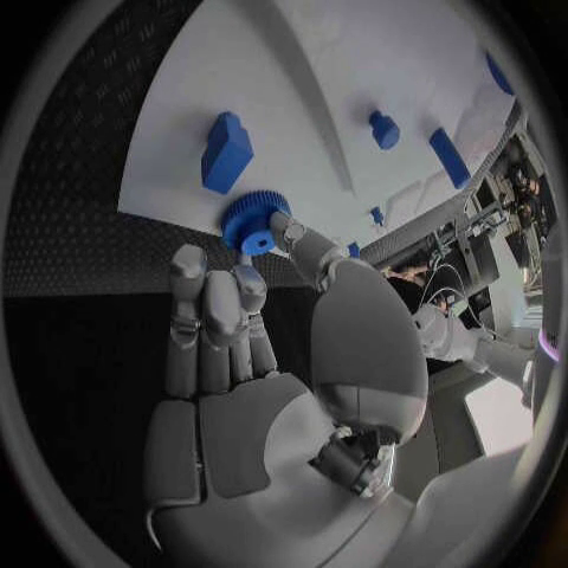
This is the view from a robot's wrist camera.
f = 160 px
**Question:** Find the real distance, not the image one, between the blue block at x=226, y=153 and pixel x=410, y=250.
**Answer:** 163.4 cm

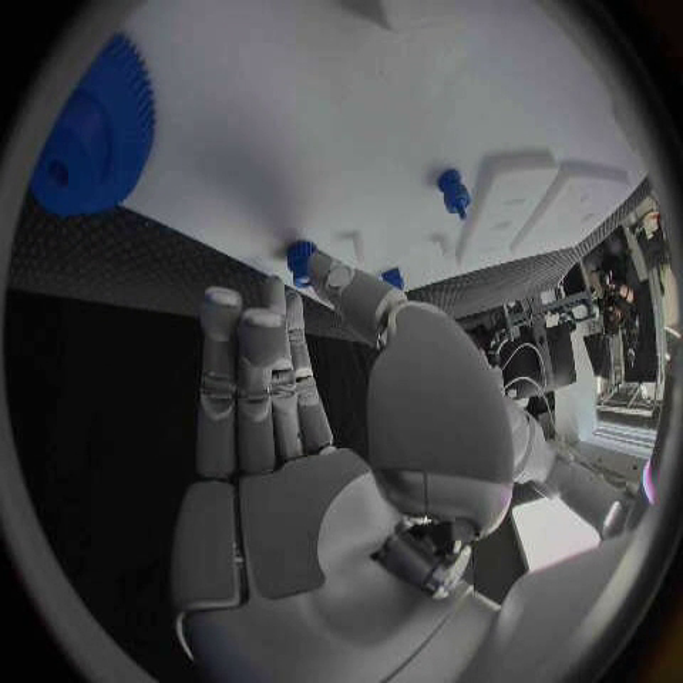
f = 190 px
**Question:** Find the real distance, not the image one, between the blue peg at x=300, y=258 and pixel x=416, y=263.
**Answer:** 11.9 cm

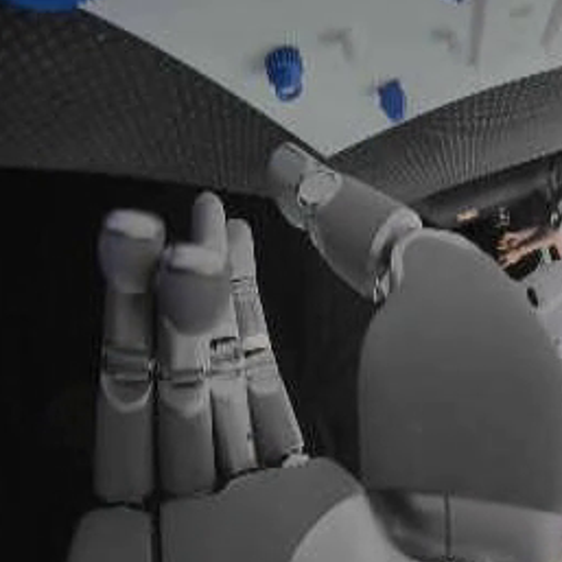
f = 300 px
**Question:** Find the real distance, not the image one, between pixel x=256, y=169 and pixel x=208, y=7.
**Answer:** 20.4 cm

